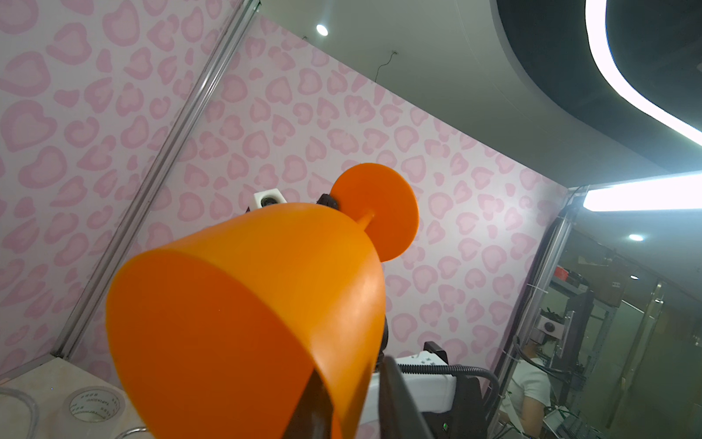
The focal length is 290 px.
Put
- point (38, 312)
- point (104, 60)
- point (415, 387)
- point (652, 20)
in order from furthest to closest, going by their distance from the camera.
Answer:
point (652, 20) → point (38, 312) → point (104, 60) → point (415, 387)

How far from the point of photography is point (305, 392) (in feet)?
0.256

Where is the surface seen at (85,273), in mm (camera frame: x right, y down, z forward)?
(-619, 116, 696)

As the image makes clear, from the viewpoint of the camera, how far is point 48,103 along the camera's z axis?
453 millimetres

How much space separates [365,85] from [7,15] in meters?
0.664

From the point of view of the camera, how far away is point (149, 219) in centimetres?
76.2

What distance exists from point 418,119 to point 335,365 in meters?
0.833

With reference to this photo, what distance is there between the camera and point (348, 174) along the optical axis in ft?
0.747

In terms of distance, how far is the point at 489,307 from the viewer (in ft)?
2.698

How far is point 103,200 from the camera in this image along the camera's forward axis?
25.39 inches

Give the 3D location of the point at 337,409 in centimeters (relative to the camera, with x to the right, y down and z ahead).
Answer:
(-0.3, 4.3, 7.3)

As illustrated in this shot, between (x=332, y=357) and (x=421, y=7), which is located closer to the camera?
(x=332, y=357)

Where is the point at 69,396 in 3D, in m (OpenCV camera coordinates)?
(-0.524, 0.306, 0.565)

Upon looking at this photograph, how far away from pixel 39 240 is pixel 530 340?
1117mm

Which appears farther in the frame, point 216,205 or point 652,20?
point 652,20

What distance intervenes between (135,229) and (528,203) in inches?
41.69

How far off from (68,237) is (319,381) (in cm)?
77.1

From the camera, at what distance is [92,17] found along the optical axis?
454mm

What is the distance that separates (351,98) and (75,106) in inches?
22.91

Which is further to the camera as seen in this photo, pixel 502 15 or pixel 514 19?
pixel 514 19

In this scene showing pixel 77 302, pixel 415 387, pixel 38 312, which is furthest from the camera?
pixel 77 302

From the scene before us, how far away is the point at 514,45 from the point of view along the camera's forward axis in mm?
1990

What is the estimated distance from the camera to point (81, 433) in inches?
21.13
